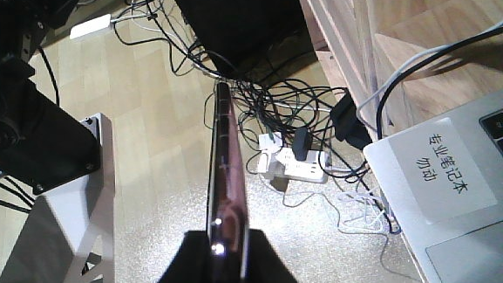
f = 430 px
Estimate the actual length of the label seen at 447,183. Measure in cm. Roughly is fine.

Around 8cm.

